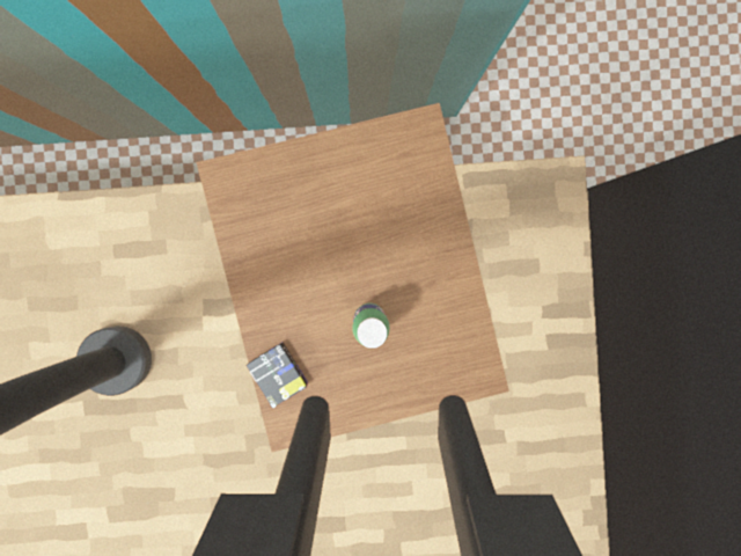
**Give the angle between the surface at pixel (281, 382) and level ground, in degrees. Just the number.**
0

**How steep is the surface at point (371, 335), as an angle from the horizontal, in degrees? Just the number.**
0

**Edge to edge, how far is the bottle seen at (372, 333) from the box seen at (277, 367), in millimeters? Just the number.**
95

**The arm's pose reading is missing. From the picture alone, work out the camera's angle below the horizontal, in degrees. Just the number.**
88

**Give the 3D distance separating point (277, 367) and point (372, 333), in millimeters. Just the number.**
175

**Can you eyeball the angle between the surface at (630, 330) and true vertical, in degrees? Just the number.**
0

